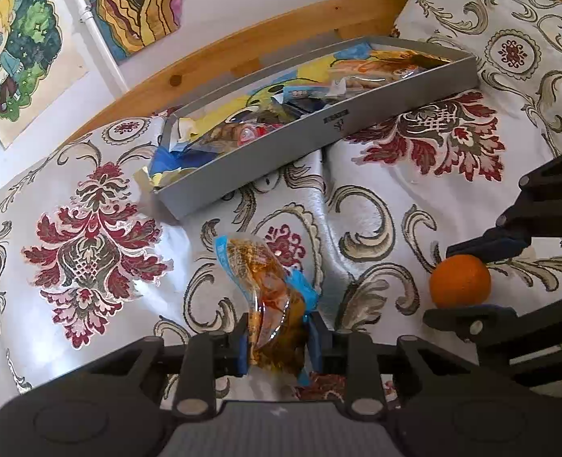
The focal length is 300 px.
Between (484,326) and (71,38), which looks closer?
(484,326)

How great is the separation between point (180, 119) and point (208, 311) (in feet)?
1.068

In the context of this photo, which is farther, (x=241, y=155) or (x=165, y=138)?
(x=165, y=138)

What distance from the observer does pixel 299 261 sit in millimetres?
190

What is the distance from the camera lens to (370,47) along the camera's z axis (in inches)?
16.21

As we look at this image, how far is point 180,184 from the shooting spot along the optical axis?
0.779 feet

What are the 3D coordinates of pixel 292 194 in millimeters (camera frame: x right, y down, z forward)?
(9, -27, 233)

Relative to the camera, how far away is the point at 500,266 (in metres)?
0.155

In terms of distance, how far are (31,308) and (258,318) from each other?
20.8cm

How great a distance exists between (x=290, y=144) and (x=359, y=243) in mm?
108

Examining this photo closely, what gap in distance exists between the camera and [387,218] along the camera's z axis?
191mm

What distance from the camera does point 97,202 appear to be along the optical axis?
261 millimetres

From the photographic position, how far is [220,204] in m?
0.273

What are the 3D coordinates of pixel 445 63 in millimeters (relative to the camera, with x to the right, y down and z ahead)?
(165, -170, 234)

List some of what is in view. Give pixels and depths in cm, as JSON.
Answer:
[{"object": "packet", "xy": [274, 306], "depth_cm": 13.1}]

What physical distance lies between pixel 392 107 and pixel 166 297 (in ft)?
0.831

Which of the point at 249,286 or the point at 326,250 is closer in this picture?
the point at 249,286

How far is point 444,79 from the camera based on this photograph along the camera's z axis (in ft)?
0.758
